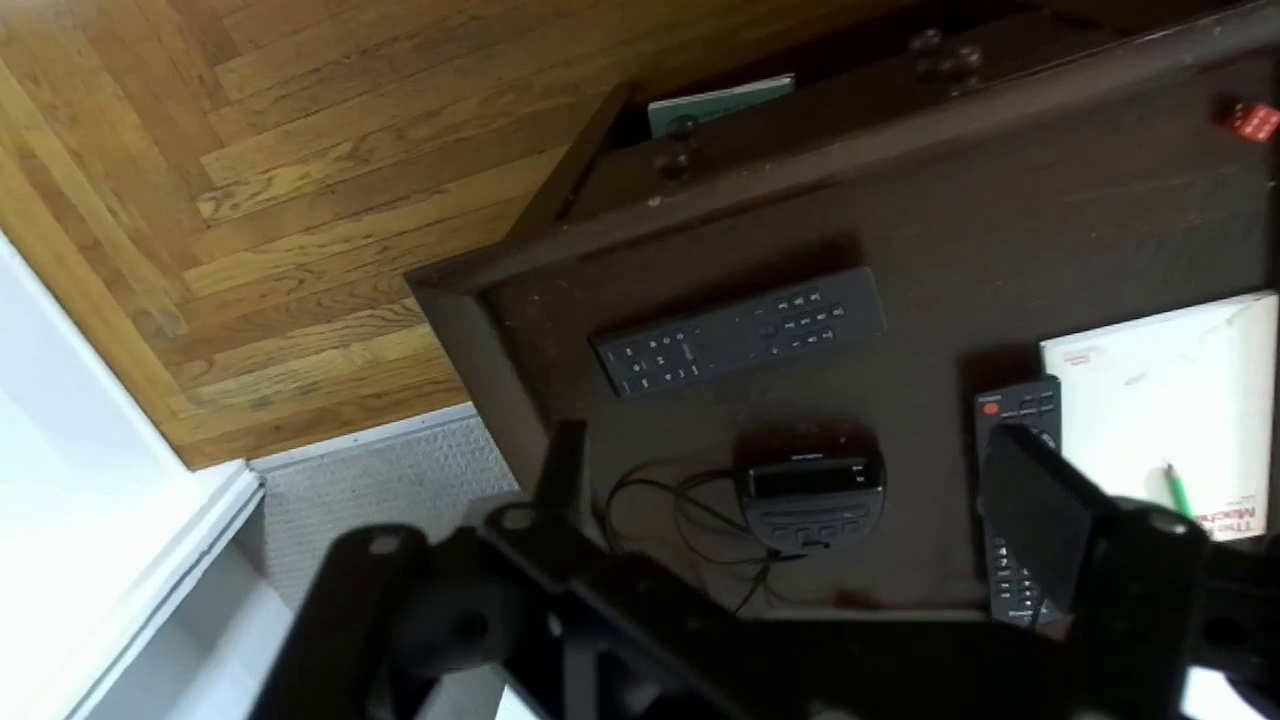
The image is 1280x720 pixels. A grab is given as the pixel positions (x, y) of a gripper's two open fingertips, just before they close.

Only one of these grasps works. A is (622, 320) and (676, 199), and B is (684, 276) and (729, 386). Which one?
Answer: B

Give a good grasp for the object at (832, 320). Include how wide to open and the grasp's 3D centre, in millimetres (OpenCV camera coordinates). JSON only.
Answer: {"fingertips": [[703, 277], [746, 374]], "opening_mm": 75, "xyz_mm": [50, -22, 459]}

